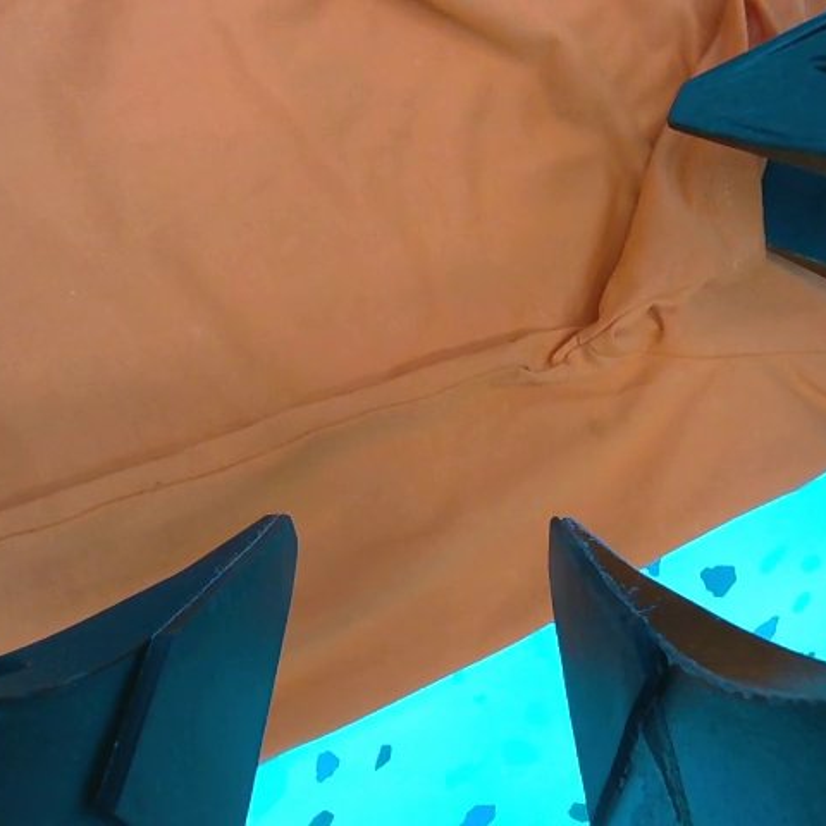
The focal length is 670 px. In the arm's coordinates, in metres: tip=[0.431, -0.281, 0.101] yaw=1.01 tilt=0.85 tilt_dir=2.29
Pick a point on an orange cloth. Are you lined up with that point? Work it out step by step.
Orange cloth: pixel (382, 271)
Spot straight below the gripper: (349, 481)
Offset right in the picture: about 0.011 m
Offset up in the picture: about 0.072 m
Picture right, in the arm's axes = (cos(yaw), sin(yaw)) = (cos(1.01), sin(1.01)) = (0.532, 0.847)
Picture up, in the arm's axes = (-sin(yaw), cos(yaw)) = (-0.847, 0.532)
Move = offset right * picture right + offset up * picture up = 0.011 * (0.532, 0.847) + 0.072 * (-0.847, 0.532) = (-0.055, 0.048) m
Goal = tip + move = (0.431, -0.281) + (-0.055, 0.048) = (0.376, -0.233) m
Distance to move = sqrt((-0.055)^2 + 0.048^2) = 0.073 m
Lined up (within 0.02 m)? 0.073 >= 0.02, so no
